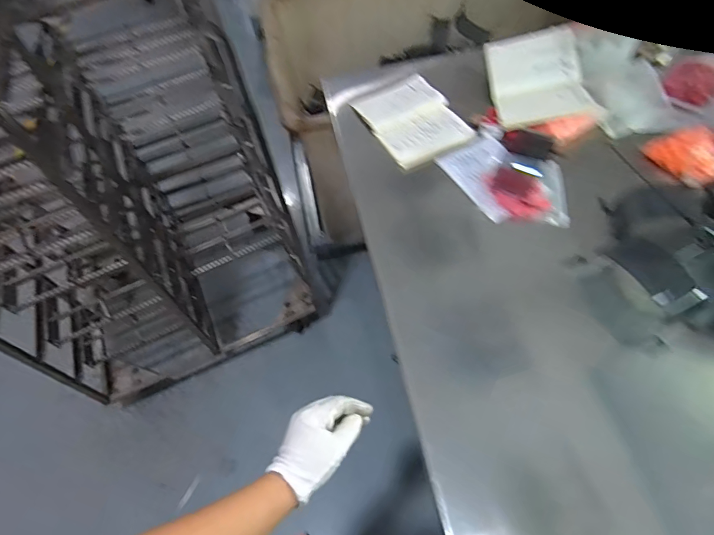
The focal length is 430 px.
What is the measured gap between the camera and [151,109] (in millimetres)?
1256

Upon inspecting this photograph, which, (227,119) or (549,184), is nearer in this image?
(549,184)

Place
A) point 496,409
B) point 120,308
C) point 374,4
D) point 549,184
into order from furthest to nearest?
point 374,4
point 496,409
point 120,308
point 549,184

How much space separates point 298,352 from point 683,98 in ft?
4.197

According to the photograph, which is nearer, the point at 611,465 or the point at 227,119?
the point at 611,465

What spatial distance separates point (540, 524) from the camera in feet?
3.670

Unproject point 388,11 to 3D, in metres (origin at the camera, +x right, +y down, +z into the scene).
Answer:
(0.123, -0.991, 1.667)

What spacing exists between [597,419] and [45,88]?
1.607 m

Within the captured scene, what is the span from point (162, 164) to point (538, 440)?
141.9 cm

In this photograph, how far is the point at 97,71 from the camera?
1.148 m

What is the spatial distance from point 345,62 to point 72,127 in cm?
104.9

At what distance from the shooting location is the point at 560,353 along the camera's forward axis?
132.1cm

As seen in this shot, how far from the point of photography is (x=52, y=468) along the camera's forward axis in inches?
57.95

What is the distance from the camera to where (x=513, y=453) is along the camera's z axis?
130.3 centimetres

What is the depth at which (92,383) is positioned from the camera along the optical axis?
1.296 m

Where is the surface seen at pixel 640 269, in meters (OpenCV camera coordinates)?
(0.455, 0.003, 0.693)

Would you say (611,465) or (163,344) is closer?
(611,465)

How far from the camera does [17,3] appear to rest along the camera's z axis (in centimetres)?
96.3

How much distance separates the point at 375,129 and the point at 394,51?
1016 millimetres

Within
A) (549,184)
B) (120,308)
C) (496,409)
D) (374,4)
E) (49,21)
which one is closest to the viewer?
(549,184)

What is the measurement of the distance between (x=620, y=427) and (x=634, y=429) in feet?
0.140

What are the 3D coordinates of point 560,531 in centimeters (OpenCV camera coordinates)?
(50.2, 65.3, 106.5)

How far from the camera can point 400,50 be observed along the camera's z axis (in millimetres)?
1711
